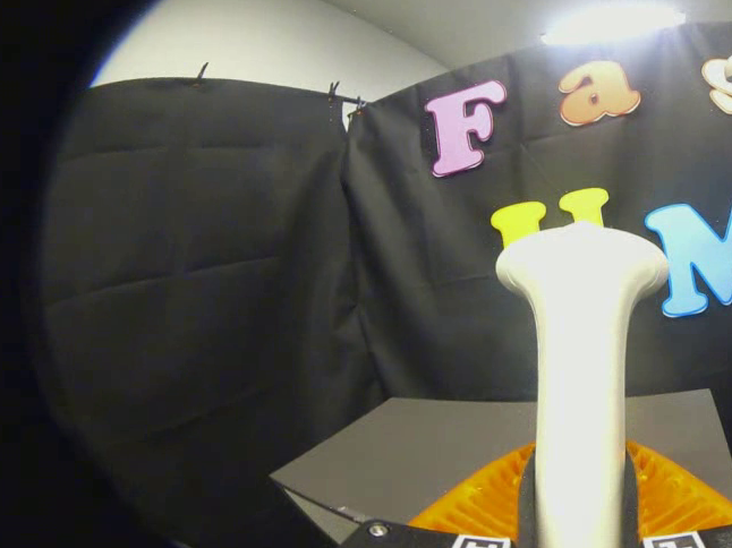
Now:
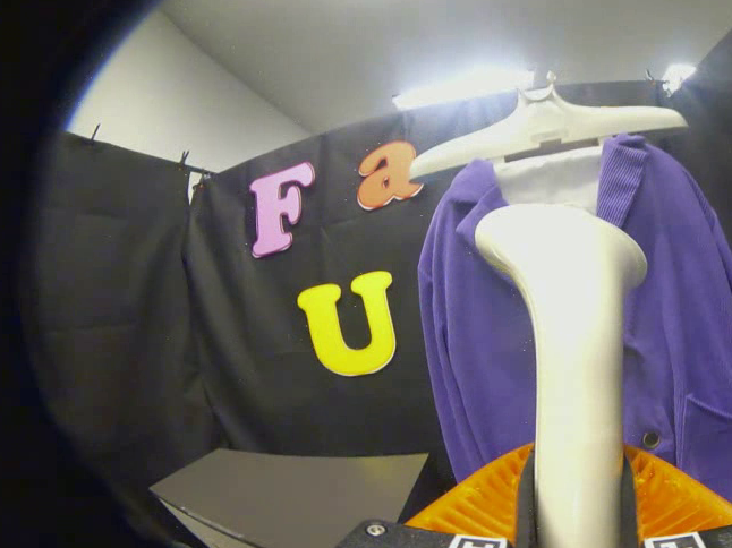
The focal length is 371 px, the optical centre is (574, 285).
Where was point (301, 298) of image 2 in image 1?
[496, 217]
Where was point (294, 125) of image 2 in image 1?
[434, 62]
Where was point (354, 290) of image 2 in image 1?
[562, 207]
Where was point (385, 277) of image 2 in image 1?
[601, 194]
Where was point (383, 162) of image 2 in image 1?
[587, 80]
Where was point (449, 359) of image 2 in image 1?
out of view
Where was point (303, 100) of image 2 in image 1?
[441, 37]
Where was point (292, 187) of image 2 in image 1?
[480, 104]
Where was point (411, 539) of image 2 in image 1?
on the gripper
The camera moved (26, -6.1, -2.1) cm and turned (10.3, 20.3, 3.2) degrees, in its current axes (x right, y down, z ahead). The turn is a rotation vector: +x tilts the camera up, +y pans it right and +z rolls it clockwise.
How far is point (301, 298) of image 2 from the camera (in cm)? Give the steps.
Same point in image 1: (496, 217)
Lens distortion: too large to triangulate
Depth ≈ 86.5 cm
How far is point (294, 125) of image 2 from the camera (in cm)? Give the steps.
Same point in image 1: (434, 62)
Lens distortion: too large to triangulate
Depth ≈ 204.4 cm
